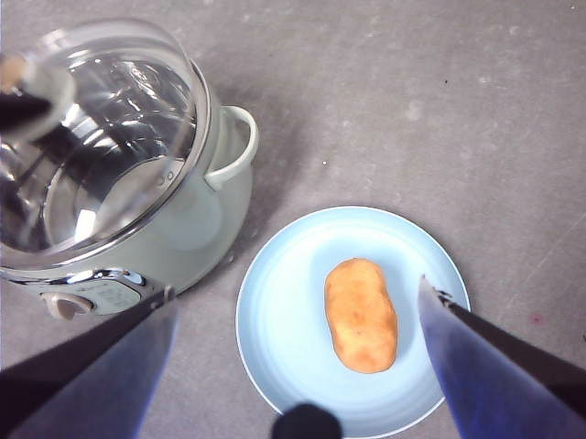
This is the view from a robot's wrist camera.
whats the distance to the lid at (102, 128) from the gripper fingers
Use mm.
roughly 390 mm
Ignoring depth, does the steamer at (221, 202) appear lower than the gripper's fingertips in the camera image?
no
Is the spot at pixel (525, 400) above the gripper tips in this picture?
no
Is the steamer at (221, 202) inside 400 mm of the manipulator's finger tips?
yes
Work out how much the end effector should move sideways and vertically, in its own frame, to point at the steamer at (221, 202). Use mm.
68 mm left / 45 mm down
